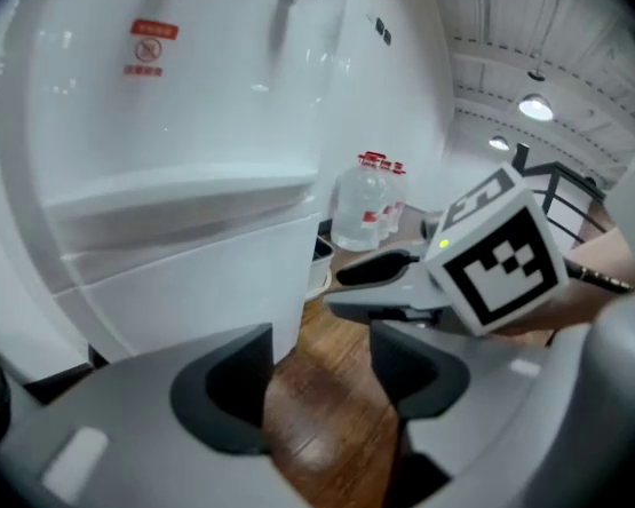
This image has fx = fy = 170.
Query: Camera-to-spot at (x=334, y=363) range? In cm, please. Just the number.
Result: 41.9
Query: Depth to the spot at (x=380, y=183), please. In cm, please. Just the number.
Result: 77.9
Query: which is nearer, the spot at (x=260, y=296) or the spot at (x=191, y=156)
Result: spot at (x=191, y=156)
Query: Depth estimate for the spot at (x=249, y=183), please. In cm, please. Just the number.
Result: 11.8
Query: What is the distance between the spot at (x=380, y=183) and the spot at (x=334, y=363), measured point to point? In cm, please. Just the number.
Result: 77.2
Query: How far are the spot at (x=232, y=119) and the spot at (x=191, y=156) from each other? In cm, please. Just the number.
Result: 5.1
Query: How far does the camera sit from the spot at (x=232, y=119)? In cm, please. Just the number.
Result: 11.9
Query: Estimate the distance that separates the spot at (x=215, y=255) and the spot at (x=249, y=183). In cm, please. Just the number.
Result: 7.2
